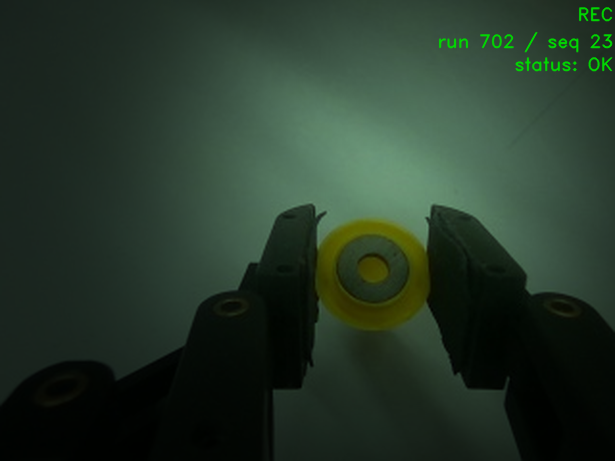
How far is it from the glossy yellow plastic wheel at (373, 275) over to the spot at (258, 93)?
4.7 in
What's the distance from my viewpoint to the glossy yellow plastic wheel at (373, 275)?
3.5 in
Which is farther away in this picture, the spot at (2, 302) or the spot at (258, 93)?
the spot at (258, 93)
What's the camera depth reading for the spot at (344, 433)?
4.5 in
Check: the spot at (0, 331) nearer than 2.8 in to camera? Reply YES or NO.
NO
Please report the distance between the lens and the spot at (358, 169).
6.2 in
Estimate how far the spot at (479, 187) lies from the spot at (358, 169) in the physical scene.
1.8 in
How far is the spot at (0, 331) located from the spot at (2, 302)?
0.4 in
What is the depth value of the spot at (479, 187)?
5.8 in
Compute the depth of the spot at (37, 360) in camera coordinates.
5.2 in
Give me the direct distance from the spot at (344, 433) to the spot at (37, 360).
3.7 in
